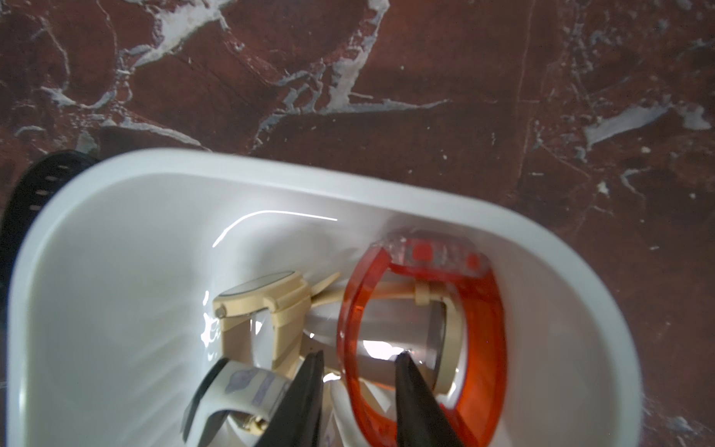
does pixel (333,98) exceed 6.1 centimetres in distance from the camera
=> Yes.
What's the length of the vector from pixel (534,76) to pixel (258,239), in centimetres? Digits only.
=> 14.3
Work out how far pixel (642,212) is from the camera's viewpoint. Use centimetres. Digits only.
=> 11.7
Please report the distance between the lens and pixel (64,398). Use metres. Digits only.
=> 0.083
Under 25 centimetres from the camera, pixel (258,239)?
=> Yes.
